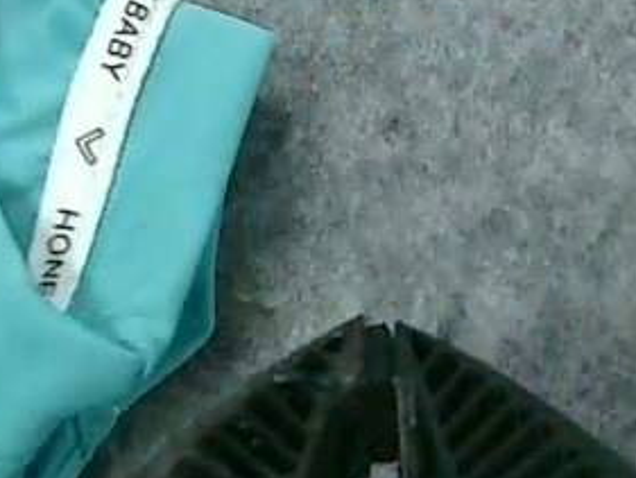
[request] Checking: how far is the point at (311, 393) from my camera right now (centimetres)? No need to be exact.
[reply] Roughly 12 centimetres.
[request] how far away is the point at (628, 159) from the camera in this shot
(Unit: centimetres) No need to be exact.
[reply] Roughly 20 centimetres.
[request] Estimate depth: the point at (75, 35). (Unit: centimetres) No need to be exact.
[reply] Roughly 18 centimetres.
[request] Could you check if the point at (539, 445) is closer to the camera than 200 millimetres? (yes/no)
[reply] Yes.
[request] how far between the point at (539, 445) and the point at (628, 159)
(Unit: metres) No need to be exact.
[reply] Roughly 0.11 metres.
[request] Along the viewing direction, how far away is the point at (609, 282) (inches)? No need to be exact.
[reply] Roughly 8 inches.
